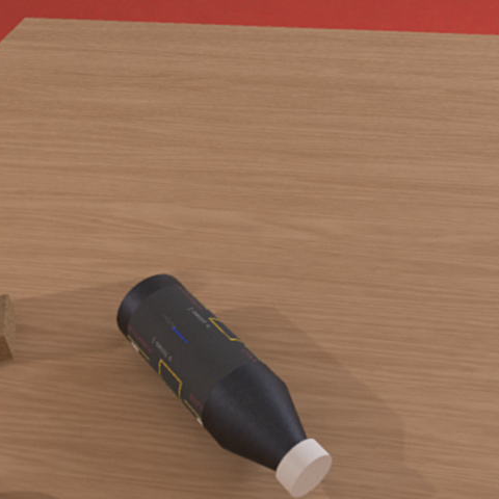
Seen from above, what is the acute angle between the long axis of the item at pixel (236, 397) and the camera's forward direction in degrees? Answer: Approx. 37°
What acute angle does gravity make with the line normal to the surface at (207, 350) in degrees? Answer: Approx. 9°
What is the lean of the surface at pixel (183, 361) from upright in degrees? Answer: Approx. 48°
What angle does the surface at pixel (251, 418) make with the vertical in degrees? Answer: Approx. 54°
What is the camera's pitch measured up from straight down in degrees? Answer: Approx. 50°
